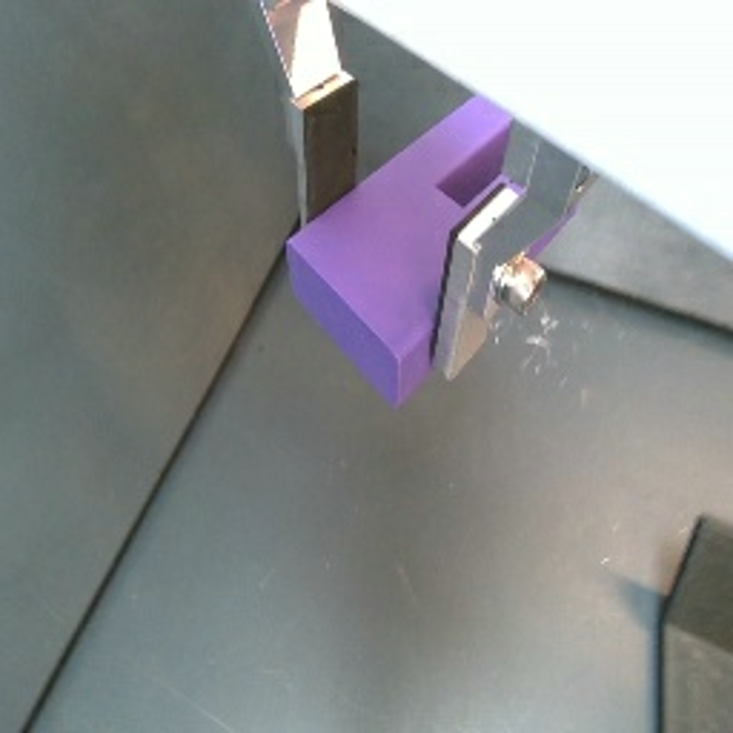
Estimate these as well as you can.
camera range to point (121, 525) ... 22.2 cm
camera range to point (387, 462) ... 24.6 cm
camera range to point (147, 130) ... 24.8 cm
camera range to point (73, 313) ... 21.5 cm
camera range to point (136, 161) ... 24.3 cm
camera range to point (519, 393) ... 26.3 cm
